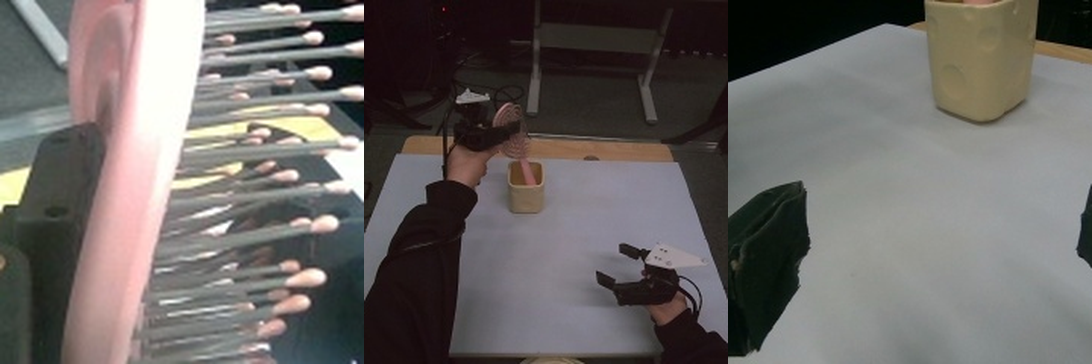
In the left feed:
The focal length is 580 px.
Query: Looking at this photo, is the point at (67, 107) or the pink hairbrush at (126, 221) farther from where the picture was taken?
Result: point at (67, 107)
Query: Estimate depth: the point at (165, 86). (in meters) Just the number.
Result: 0.064
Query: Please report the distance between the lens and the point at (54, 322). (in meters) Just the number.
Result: 0.081
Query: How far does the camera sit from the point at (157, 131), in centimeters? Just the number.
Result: 6.4
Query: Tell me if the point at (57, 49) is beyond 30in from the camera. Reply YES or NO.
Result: YES
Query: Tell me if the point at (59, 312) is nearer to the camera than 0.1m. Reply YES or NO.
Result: YES
